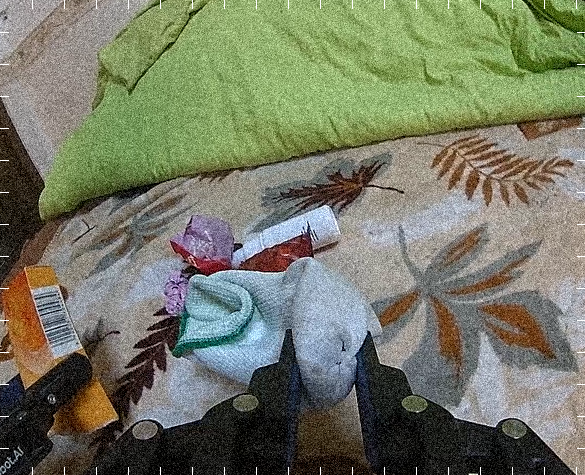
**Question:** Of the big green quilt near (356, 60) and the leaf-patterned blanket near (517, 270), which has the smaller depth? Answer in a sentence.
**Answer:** The leaf-patterned blanket is the nearer one.

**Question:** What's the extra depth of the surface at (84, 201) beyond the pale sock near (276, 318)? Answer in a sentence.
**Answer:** The surface at (84, 201) is farther by 42.7 cm.

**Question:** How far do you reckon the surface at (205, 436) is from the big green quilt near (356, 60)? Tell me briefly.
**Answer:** Roughly 48.1 cm in a straight line.

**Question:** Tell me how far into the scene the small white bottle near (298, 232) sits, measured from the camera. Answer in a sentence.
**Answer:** It's 25.1 cm away.

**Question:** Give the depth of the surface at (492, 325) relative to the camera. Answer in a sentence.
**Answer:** The camera is 16.5 cm from the surface at (492, 325).

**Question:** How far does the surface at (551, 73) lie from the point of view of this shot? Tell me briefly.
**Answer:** 32.7 cm from the camera.

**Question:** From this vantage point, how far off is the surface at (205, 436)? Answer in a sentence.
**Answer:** I'd say 6.3 cm.

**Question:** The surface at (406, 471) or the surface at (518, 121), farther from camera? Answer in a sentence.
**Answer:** The surface at (518, 121) is further away.

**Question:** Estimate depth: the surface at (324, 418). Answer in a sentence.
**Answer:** The camera is 15.8 cm from the surface at (324, 418).

